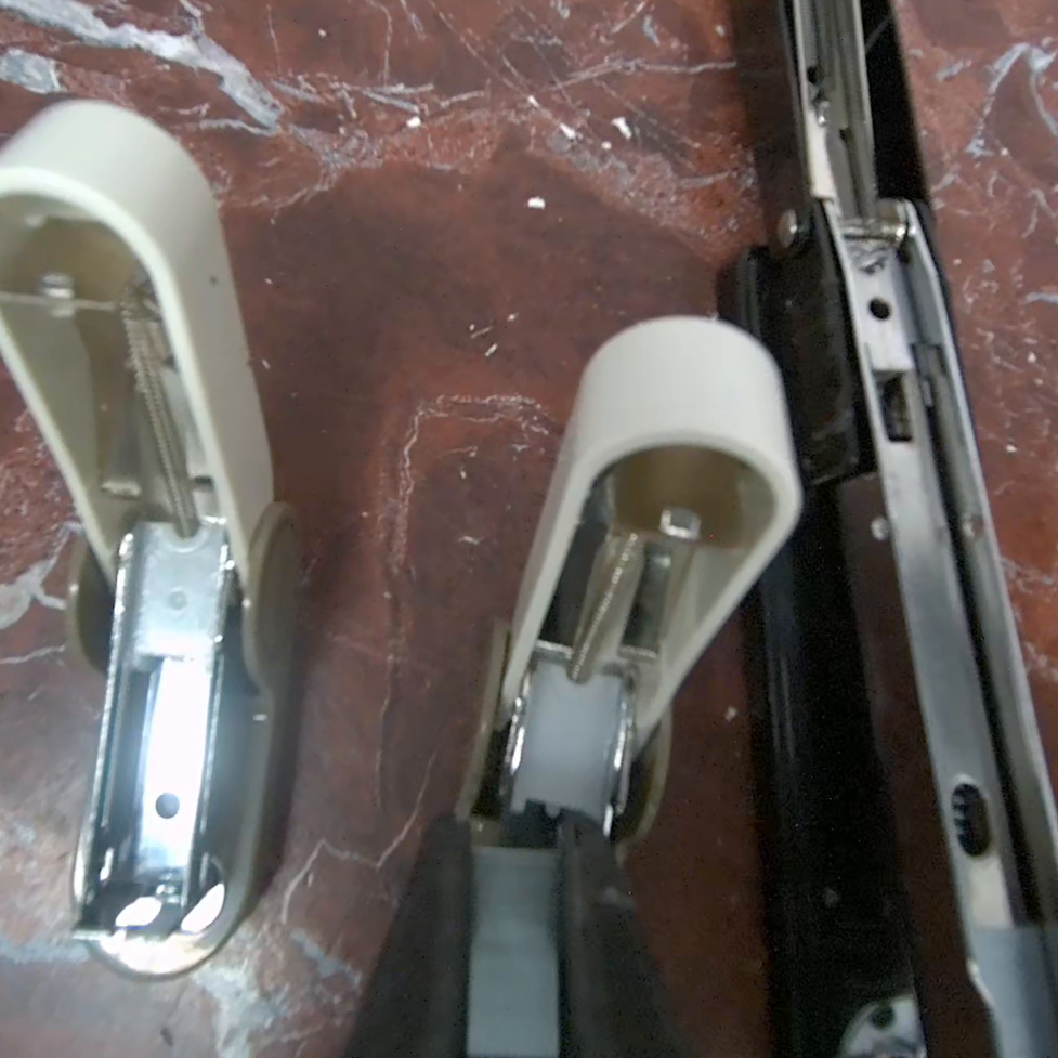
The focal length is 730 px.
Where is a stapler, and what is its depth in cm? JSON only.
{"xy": [88, 252], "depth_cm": 7.4}
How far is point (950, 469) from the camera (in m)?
0.113
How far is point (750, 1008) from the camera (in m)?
0.118
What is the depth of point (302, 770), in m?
0.123
